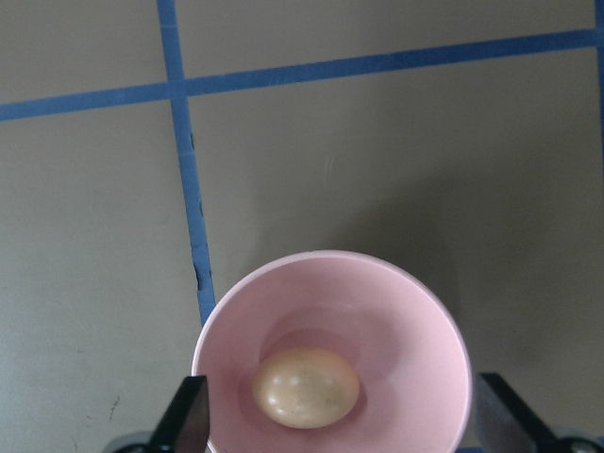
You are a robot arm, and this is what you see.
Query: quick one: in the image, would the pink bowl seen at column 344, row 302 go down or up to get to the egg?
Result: down
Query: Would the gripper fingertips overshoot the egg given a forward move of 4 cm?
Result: Nope.
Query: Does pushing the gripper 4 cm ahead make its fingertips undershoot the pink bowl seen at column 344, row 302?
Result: Yep.
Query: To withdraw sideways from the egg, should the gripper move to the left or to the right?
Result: right
